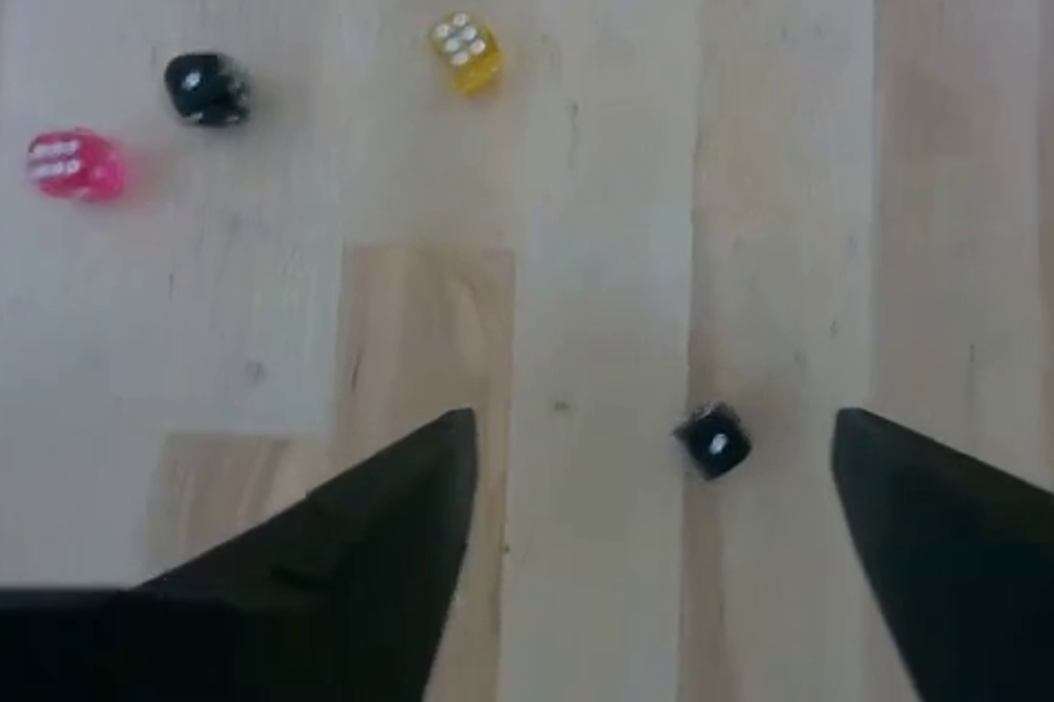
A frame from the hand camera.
<question>Turning the picture a quarter turn clockwise, is the black die at (714, 439) then above or below the tiny yellow die at (463, 40)?</question>
<answer>Below</answer>
<question>To switch this shot from landscape to portrait, suppose you rotate it a quarter turn to the right, clockwise. Would the tiny yellow die at (463, 40) then sit above or below the black die at (714, 439)?</question>
<answer>Above</answer>
